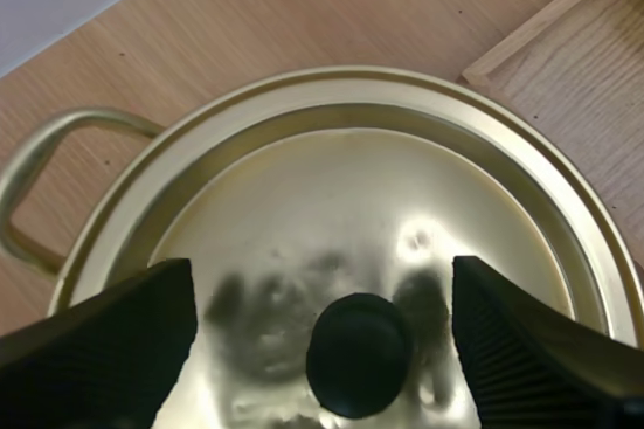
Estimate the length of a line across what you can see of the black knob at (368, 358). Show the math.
Real size ≈ 2.4 cm
Opposite edges: (310, 343), (408, 369)
Size in pixels = sqrt((408 - 310)^2 + (369 - 343)^2) = 101 px
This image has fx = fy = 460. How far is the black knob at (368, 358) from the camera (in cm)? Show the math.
Depth = focal length * real size / size in pixels = 460 * 2.4 / 101 = 10.9 cm
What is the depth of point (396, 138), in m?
0.149
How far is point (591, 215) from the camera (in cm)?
14.0
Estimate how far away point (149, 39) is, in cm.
22.9
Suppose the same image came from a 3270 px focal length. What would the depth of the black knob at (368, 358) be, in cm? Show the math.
Depth = focal length * real size / size in pixels = 3270 * 2.4 / 101 = 77.7 cm
